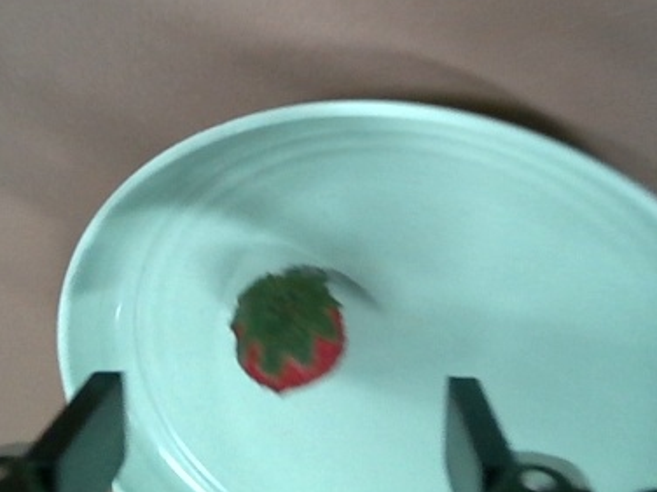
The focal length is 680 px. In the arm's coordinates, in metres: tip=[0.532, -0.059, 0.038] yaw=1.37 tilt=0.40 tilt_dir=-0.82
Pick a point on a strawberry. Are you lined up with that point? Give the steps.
Strawberry: pixel (289, 328)
Spot straight below the gripper: (300, 383)
Offset right in the picture ≈ -0.004 m
Offset up in the picture ≈ 0.014 m
Picture right, in the arm's axes = (cos(yaw), sin(yaw)) = (cos(1.37), sin(1.37)) = (0.199, 0.980)
Picture up, in the arm's axes = (-sin(yaw), cos(yaw)) = (-0.980, 0.199)
Move = offset right × picture right + offset up × picture up = -0.004 × (0.199, 0.980) + 0.014 × (-0.980, 0.199) = (-0.015, -0.001) m
New position = tip + move = (0.532, -0.059) + (-0.015, -0.001) = (0.517, -0.060) m
Distance to move = √((-0.015)² + (-0.001)²) = 0.015 m
Lined up (within 0.02 m)? 0.015 < 0.02, so yes
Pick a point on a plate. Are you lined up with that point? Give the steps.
Plate: pixel (600, 321)
Spot straight below the gripper: (300, 383)
Offset right in the picture ≈ 0.076 m
Offset up in the picture ≈ 0.013 m
Picture right, in the arm's axes = (cos(yaw), sin(yaw)) = (cos(1.37), sin(1.37)) = (0.199, 0.980)
Picture up, in the arm's axes = (-sin(yaw), cos(yaw)) = (-0.980, 0.199)
Move = offset right × picture right + offset up × picture up = 0.076 × (0.199, 0.980) + 0.013 × (-0.980, 0.199) = (0.002, 0.077) m
New position = tip + move = (0.532, -0.059) + (0.002, 0.077) = (0.534, 0.018) m
Distance to move = √(0.002² + 0.077²) = 0.077 m
Lined up (within 0.02 m)? 0.077 ≥ 0.02, so no
